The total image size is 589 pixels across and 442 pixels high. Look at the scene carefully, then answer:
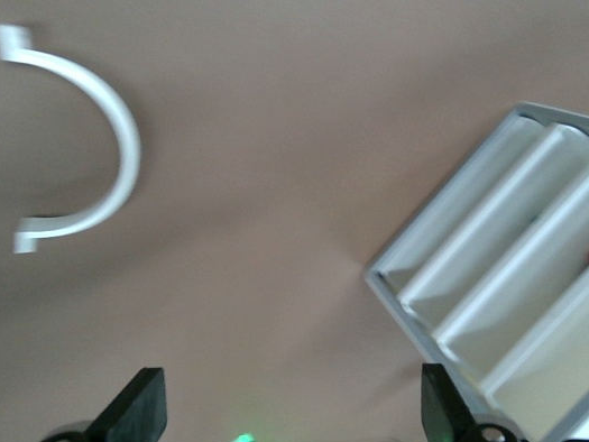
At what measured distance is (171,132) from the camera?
416 millimetres

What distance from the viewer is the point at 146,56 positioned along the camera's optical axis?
1.255 ft

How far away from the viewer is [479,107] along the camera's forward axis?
489mm

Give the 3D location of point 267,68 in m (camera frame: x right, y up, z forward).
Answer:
(-0.025, 0.145, 0.413)

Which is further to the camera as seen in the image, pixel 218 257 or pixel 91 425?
pixel 218 257

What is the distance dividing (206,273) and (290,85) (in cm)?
22.2

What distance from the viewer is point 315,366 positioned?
60.1 cm

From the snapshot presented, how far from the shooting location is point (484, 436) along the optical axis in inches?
4.01

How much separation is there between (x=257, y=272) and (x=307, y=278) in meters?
0.07

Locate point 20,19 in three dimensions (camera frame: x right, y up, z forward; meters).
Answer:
(-0.214, 0.158, 0.350)

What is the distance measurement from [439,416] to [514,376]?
28.0 centimetres

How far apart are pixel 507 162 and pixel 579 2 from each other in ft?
0.64

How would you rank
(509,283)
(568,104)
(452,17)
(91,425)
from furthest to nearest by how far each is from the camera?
1. (568,104)
2. (452,17)
3. (509,283)
4. (91,425)

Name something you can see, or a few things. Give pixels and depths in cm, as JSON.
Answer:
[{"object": "drawer fronts", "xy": [544, 264], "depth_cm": 40.0}]

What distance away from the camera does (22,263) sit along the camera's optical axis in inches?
17.11

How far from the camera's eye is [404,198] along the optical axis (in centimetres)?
51.7

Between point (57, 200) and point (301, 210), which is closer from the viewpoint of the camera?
point (57, 200)

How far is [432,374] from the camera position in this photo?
138mm
